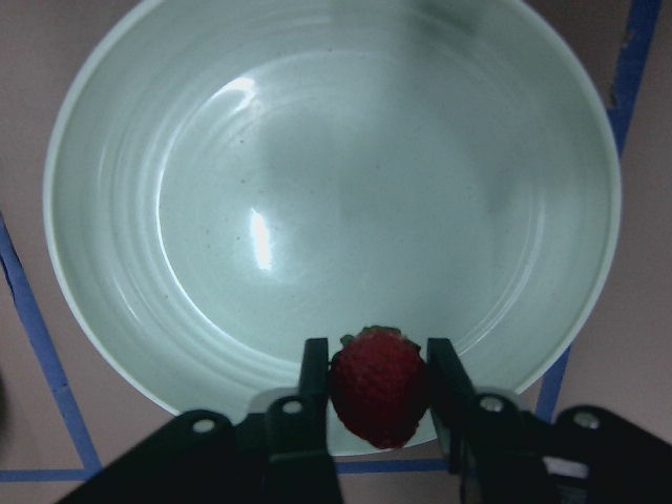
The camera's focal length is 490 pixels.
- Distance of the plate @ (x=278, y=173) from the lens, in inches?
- 6.9 inches
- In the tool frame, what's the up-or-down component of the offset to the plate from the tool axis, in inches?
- 2.4 inches up
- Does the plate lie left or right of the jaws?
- left
